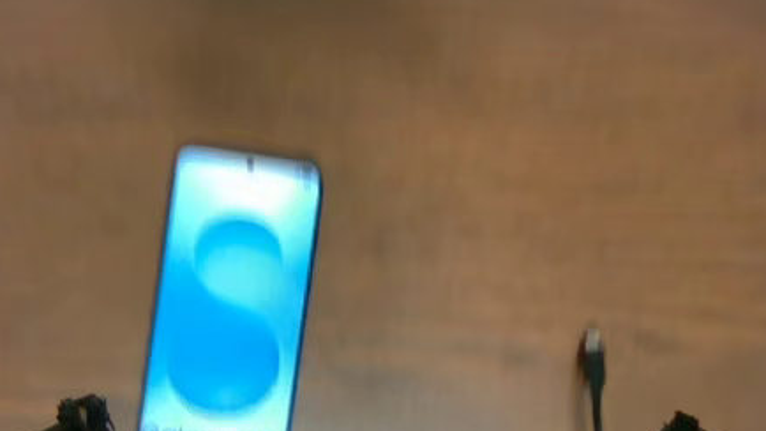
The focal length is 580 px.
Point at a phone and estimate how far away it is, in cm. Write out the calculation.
Location: (246, 196)
Edges: (156, 304), (303, 324)
Size in pixels = √((303 − 156)² + (324 − 304)²) = 148 px
True size ≈ 7.3 cm
Distance = focal length × true size ÷ size in pixels = 580 × 7.3 ÷ 148 = 28.6 cm
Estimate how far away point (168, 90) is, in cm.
28.9
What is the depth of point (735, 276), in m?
0.340
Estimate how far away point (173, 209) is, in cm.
28.2
